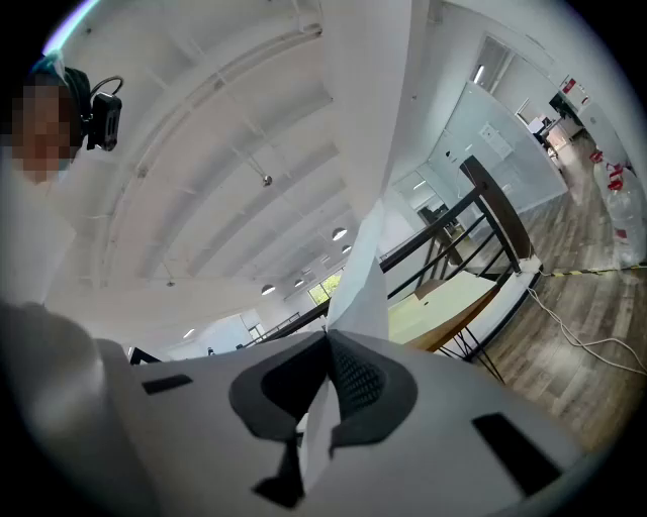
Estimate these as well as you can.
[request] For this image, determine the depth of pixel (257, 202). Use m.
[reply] About 3.337 m from the camera.
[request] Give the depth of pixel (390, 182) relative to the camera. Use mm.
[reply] Roughly 3670 mm.
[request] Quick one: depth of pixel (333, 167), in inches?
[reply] Approximately 144.5 in.
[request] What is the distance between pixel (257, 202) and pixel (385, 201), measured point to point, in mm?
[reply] About 3245 mm.
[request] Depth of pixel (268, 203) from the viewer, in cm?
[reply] Depth: 353.5 cm.
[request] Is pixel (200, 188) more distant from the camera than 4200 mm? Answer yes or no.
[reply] No.
